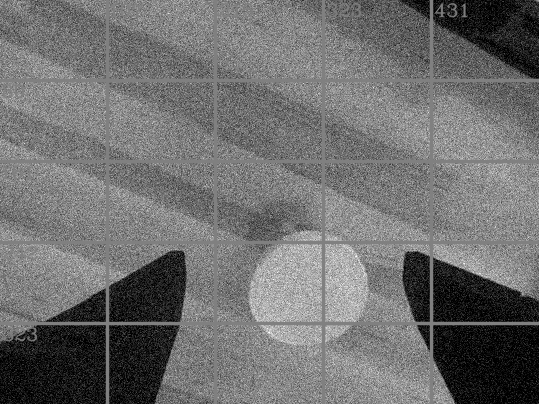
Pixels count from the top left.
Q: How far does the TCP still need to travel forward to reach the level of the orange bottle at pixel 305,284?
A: approximately 2.1 cm
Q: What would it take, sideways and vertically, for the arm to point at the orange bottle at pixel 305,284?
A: right 0.4 cm; down 2.0 cm
